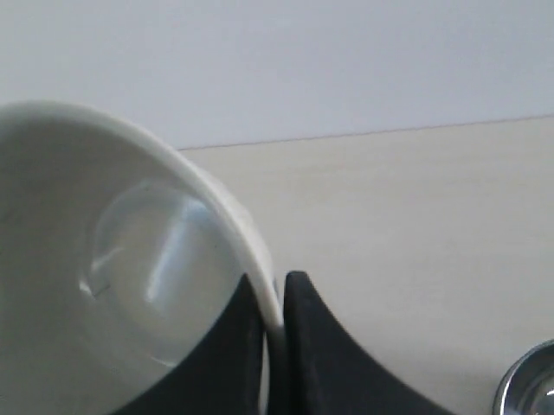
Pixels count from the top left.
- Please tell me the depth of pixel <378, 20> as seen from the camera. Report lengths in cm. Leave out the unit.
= 46.1
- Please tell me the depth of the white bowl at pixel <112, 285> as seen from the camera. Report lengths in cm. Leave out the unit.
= 17.0
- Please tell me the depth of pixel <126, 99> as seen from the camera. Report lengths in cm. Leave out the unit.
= 57.8
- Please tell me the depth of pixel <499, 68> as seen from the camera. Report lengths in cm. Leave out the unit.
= 49.9
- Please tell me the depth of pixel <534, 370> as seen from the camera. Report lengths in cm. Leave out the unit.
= 35.2
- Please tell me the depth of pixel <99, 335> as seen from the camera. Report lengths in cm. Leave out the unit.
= 16.7
